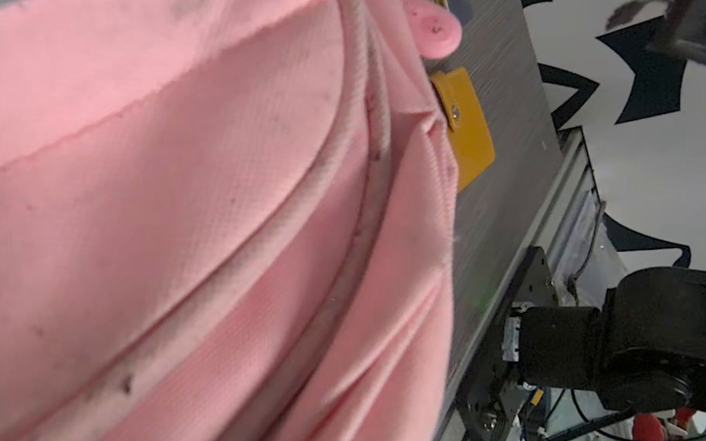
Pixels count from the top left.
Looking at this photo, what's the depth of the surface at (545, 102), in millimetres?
610 millimetres from the camera.
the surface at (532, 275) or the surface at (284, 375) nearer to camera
Looks like the surface at (284, 375).
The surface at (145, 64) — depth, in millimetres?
73 millimetres or so.
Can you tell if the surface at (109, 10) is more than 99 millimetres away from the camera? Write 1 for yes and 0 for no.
0
